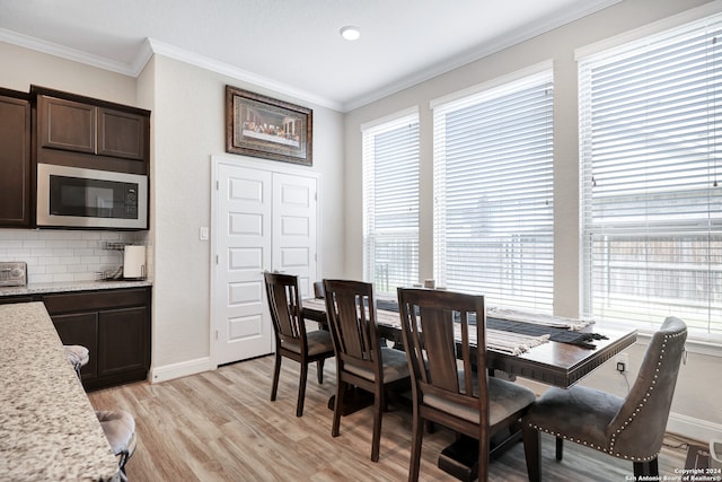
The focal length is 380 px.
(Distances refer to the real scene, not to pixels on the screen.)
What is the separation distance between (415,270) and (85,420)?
3.65 metres

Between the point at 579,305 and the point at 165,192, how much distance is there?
11.8 ft

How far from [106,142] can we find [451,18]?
310 centimetres

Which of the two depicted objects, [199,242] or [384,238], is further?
[384,238]

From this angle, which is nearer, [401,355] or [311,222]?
[401,355]

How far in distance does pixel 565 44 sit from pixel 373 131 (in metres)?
2.23

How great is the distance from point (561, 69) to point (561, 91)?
18 centimetres

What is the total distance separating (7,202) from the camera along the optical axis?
296 centimetres

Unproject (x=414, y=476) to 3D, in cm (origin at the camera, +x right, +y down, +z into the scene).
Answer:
(27, 117, 188)

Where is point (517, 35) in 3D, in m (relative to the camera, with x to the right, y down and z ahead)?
(1.32, -1.73, 3.19)

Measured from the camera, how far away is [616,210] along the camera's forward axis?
273 centimetres

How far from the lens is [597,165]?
111 inches

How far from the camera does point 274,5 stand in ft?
9.24

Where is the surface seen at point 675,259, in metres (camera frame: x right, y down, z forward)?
(2.05, 0.12, 2.47)

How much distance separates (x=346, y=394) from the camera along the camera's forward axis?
112 inches

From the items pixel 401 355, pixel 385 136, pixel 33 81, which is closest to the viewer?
pixel 401 355

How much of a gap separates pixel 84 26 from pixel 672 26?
170 inches

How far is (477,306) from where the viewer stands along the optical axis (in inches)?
62.1

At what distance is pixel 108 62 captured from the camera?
144 inches

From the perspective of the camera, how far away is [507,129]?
3.34m

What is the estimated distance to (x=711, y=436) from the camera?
230cm

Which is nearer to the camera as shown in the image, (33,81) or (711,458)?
(711,458)

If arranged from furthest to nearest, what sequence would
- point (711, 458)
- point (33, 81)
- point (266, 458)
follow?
point (33, 81)
point (266, 458)
point (711, 458)
